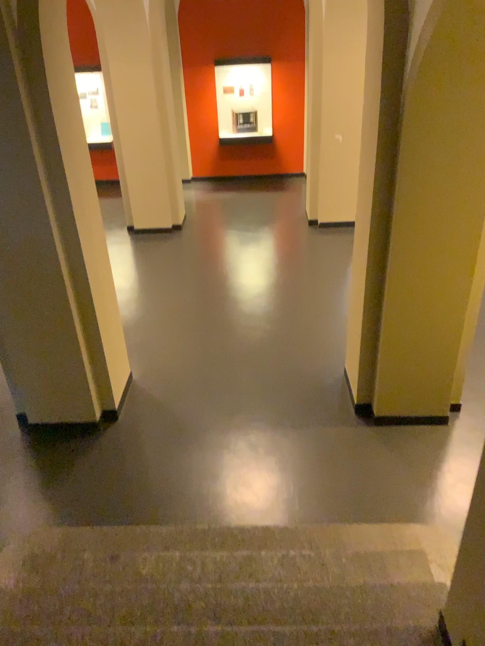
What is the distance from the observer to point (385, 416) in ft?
13.5

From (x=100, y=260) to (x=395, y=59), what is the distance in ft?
7.86

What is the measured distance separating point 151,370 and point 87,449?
105cm

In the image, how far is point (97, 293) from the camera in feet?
13.1

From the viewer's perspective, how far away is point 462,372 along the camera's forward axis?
156 inches

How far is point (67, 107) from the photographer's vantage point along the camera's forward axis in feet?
10.8

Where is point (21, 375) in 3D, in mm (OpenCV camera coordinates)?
(-1635, 386, 4022)

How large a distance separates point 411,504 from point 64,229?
9.43ft

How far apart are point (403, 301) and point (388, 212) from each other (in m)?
0.59

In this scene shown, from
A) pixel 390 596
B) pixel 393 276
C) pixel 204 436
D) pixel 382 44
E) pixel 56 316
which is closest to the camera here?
pixel 390 596

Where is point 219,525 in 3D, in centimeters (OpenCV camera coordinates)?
(-14, 127, 343)

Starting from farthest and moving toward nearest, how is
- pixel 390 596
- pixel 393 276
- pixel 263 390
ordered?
pixel 263 390
pixel 393 276
pixel 390 596

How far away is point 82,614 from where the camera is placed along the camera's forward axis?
2.50 meters

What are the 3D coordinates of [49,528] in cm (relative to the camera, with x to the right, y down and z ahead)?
(-124, 132, 351)

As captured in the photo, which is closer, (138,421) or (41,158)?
(41,158)

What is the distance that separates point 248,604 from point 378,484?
1.49 m

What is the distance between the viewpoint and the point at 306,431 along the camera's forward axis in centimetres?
421

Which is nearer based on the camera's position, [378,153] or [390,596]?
[390,596]

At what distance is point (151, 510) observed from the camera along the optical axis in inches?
142

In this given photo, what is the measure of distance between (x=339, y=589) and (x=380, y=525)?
83 cm

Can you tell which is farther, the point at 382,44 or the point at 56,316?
the point at 56,316

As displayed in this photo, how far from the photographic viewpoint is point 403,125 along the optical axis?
9.90 feet

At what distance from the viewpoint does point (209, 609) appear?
2516 mm
